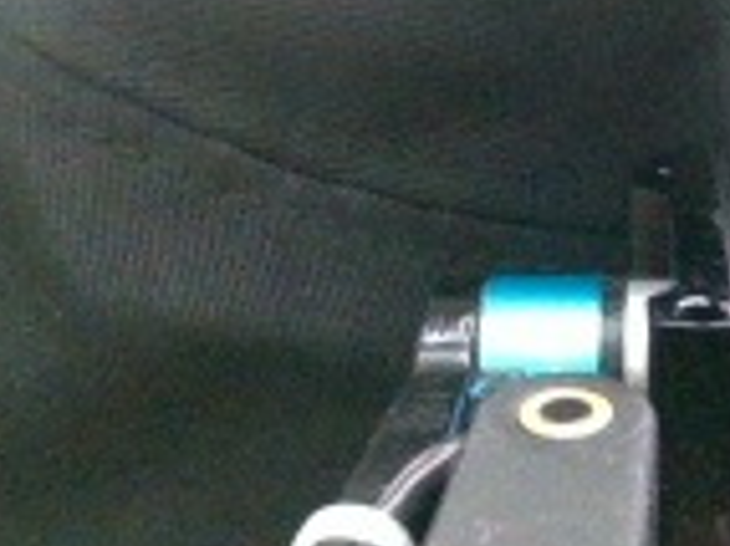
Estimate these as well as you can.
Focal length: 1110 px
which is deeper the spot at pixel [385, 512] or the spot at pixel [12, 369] The spot at pixel [12, 369]
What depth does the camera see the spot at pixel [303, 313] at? Approximately 10.8 cm
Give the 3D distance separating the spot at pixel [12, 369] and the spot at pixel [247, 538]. Approximately 2.8 cm
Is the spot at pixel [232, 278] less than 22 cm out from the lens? Yes
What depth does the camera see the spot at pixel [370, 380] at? Approximately 11.1 cm
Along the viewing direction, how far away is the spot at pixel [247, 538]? Approximately 12.2 cm
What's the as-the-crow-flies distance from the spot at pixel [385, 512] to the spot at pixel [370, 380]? Approximately 4.0 cm
